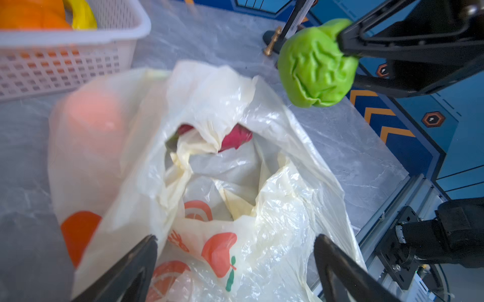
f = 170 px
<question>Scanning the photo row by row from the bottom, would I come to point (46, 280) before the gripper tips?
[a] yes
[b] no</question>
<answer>a</answer>
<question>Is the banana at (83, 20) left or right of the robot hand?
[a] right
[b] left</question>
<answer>b</answer>
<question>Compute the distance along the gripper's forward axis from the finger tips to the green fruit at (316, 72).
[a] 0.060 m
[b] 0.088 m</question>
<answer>b</answer>
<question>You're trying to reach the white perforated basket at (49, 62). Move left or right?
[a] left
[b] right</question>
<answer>a</answer>
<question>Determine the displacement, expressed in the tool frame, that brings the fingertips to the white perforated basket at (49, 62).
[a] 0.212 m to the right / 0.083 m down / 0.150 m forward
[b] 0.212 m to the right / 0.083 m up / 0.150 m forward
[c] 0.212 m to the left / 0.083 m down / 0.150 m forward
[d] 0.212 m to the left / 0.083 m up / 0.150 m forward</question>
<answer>d</answer>
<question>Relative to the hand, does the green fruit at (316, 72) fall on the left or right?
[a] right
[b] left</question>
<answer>a</answer>
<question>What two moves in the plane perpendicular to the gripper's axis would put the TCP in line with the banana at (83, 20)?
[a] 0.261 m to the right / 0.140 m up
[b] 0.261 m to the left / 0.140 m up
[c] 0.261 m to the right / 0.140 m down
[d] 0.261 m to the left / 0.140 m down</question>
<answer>b</answer>
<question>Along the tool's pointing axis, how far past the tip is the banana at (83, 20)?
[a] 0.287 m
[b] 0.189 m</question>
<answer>a</answer>
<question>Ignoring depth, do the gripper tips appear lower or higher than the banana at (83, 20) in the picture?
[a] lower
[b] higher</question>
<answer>a</answer>
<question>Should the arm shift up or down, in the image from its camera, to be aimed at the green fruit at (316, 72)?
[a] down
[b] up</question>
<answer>b</answer>
